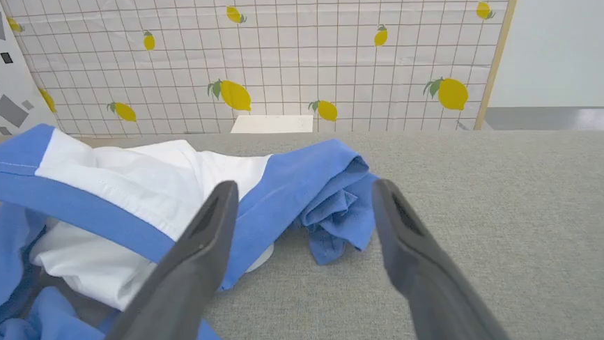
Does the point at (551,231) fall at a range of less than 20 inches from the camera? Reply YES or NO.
YES
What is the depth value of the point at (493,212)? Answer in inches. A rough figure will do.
13 inches
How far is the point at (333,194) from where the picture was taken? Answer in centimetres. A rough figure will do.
27 centimetres
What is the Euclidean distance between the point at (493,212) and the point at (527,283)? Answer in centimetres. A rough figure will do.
8 centimetres
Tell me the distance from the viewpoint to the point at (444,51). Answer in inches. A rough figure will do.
35 inches
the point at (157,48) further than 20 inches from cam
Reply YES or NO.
YES
